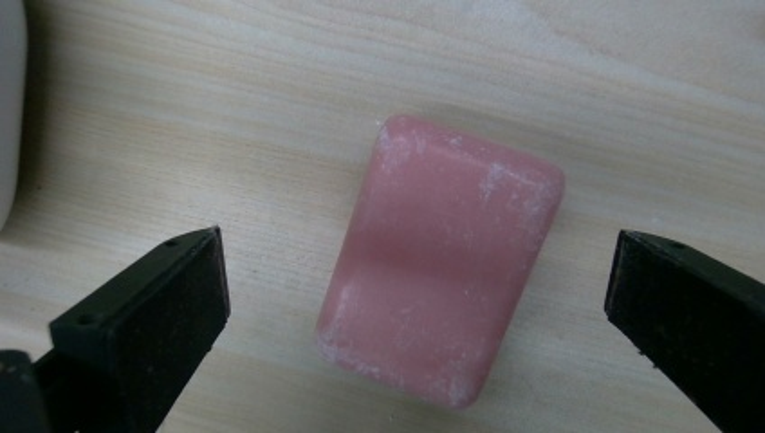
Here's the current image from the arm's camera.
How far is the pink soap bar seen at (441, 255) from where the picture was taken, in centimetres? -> 10.9cm.
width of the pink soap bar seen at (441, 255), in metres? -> 0.052m.
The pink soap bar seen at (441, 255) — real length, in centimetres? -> 7.5cm.
